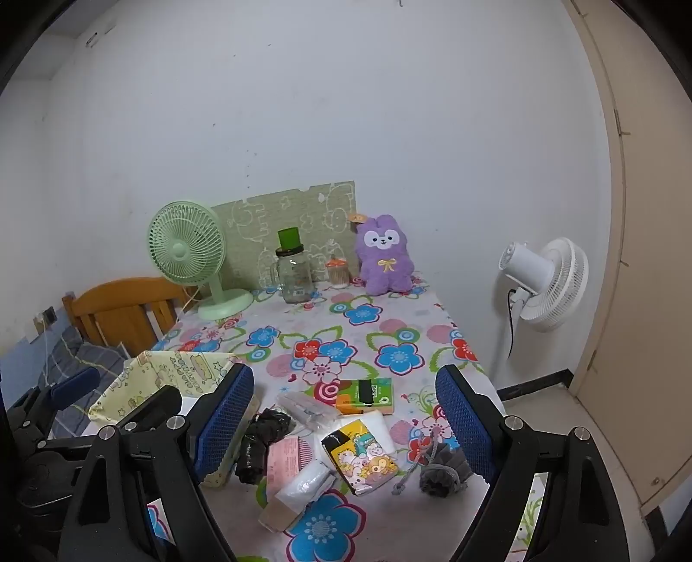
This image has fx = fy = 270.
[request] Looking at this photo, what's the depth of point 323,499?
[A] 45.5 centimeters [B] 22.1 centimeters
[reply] B
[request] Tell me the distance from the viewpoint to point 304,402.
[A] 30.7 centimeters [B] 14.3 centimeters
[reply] A
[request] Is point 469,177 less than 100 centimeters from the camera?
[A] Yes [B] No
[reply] A
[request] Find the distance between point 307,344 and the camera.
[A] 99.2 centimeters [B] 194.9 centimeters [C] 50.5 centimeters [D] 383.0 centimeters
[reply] C
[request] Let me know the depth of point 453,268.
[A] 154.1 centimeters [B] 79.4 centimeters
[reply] B
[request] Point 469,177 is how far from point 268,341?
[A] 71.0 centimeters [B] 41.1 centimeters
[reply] A
